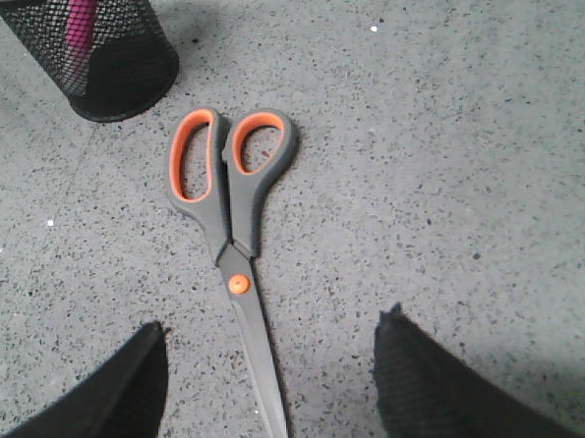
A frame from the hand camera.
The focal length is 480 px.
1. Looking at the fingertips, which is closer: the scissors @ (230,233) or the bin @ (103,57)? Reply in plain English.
When the scissors @ (230,233) and the bin @ (103,57) are compared by distance to the fingertips, the closer is the scissors.
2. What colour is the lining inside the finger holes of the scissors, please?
The lining inside the finger holes is orange.
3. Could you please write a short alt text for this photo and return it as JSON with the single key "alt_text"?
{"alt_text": "A pair of scissors lying on a speckled grey surface near a black mesh container"}
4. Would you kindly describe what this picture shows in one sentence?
A pair of closed scissors lies on a speckled grey surface, with part of a black mesh container at the top left and two blurry dark shapes, probably the gripper's fingers, at the bottom edge.
